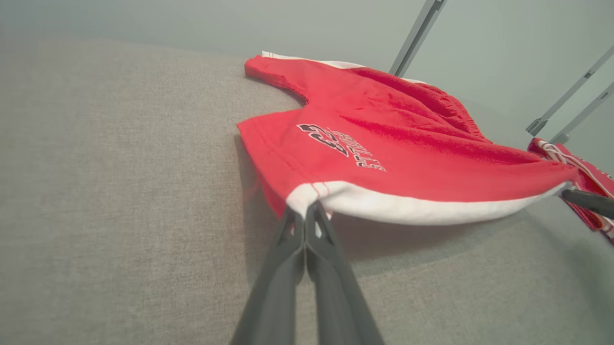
**Depth to the point at (x=525, y=233), please. (in cm)**
26 centimeters

**From where the camera sits, does the point at (x=193, y=258) lie nearer than the point at (x=408, y=49)? Write 1 for yes and 0 for no.**
1

**camera to the point at (x=235, y=228) distance pls
(in cm)**
16 centimeters

**Looking at this photo, what's the depth of the point at (x=299, y=65), in cm?**
32 centimeters

**which is nearer, the point at (x=100, y=297) or the point at (x=575, y=81)**
The point at (x=100, y=297)

